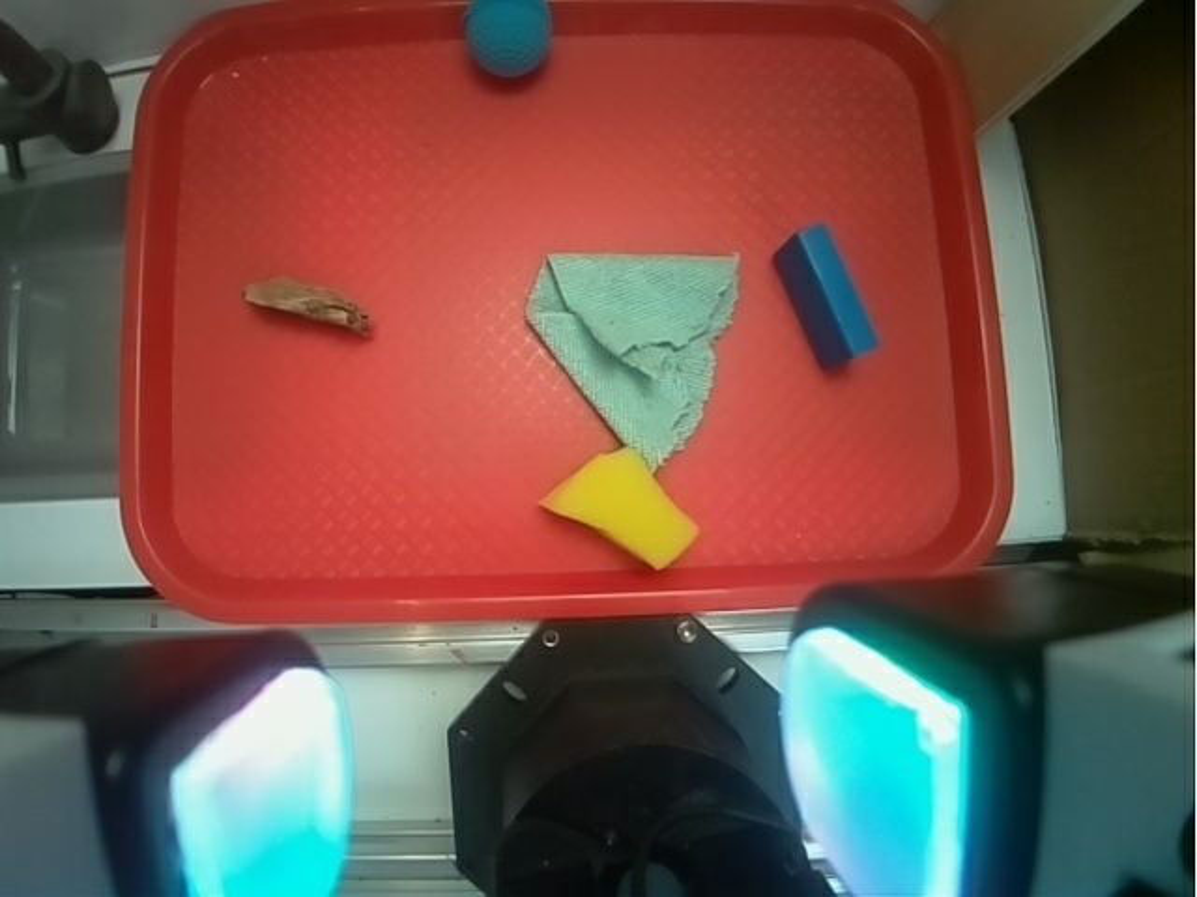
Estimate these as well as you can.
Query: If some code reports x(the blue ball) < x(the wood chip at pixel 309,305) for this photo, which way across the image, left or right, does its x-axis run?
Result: Left.
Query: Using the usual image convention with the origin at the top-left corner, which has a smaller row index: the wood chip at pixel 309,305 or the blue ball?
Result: The blue ball.
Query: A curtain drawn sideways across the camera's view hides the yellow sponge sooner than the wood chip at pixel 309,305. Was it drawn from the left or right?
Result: Right.
